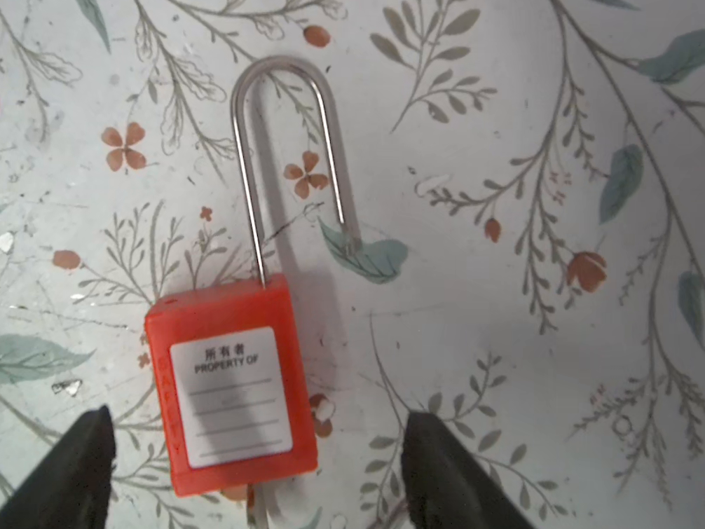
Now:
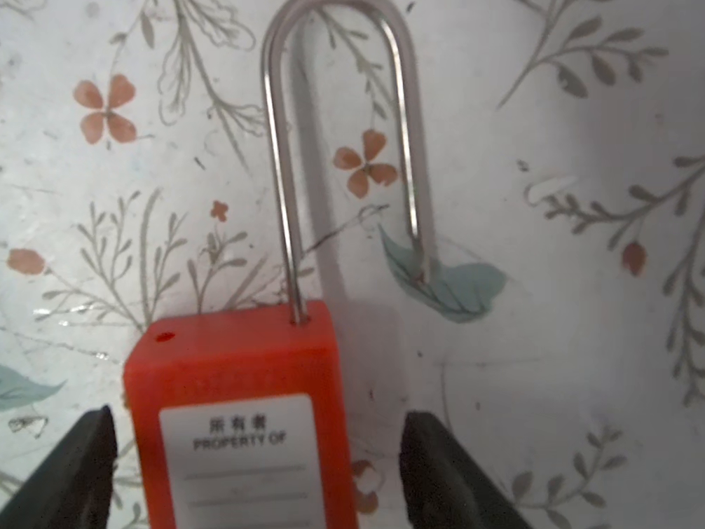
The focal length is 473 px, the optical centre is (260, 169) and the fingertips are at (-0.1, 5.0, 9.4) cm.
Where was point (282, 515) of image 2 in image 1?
[258, 416]
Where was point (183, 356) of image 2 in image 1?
[185, 306]
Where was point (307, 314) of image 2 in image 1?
[271, 277]
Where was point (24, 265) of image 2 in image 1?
[64, 262]
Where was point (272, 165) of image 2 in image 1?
[241, 178]
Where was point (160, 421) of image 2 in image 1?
[171, 354]
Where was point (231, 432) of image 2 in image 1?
[220, 358]
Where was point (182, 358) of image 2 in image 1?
[185, 307]
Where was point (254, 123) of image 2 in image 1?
[228, 151]
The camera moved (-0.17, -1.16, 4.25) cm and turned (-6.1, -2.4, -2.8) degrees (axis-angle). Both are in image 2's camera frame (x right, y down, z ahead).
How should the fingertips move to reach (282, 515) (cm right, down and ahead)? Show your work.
In image 1: (258, 416)
Lens distortion: small
With the camera's turn undone = (258, 416) rotated by (6.1, 2.4, 2.8) degrees = (267, 355)
Parallax in y = 355 − 515 = -160 px
Pixels from centre = 355 − 169 = 186 px
Depth = (focal length × move down − pixels from centre × move ahead) ÷ parallax = (473 × (-1.16) − 186 × 4.25) ÷ (-160) = (-548.68 − 790.5) ÷ (-160) = -1339.18 ÷ (-160) = 8.4 cm
Right of the camera ≈ 0.4 cm
Down from the camera ≈ 5.8 cm
Offset = (right, down, depth) − fingertips = (0.4, 5.8, 8.4) − (-0.1, 5.0, 9.4) = (0.5, 0.8, -1.0) cm
Is that point where the fingertips would close? yes
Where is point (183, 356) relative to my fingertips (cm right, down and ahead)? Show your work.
In image 1: (185, 306)
Lens distortion: small
With the camera's turn undone = (185, 306) rotated by (6.1, 2.4, 2.8) degrees = (202, 249)
Parallax in y = 249 − 356 = -107 px
Pixels from centre = 249 − 169 = 80 px
Depth = (focal length × move down − pixels from centre × move ahead) ÷ parallax = (473 × (-1.16) − 80 × 4.25) ÷ (-107) = (-548.68 − 340) ÷ (-107) = -888.68 ÷ (-107) = 8.3 cm
Right of the camera ≈ -1.4 cm
Down from the camera ≈ 3.1 cm
Offset = (right, down, depth) − fingertips = (-1.4, 3.1, 8.3) − (-0.1, 5.0, 9.4) = (-1.3, -1.9, -1.1) cm
Is that point where the fingertips would close? no
